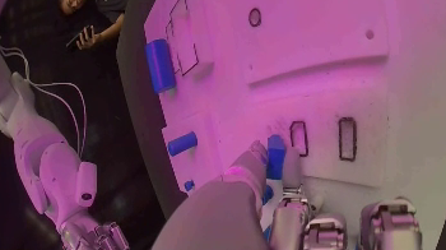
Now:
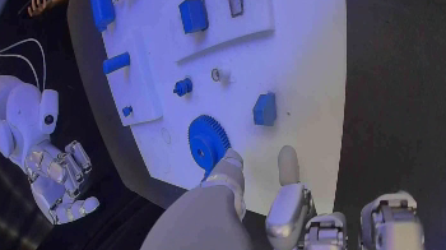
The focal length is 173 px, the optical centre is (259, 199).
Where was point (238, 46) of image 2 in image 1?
[338, 183]
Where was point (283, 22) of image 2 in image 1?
[393, 179]
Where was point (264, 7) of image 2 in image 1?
[379, 161]
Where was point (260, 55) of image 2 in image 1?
[361, 201]
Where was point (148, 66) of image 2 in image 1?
[218, 154]
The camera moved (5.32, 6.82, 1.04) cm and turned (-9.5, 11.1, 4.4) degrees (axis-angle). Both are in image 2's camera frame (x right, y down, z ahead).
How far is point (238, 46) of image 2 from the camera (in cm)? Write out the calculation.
Same point in image 1: (338, 183)
Lens distortion: too large to triangulate
Depth ≈ 12.5 cm
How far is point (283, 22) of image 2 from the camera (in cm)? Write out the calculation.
Same point in image 1: (393, 179)
Lens distortion: too large to triangulate
Depth ≈ 10.1 cm
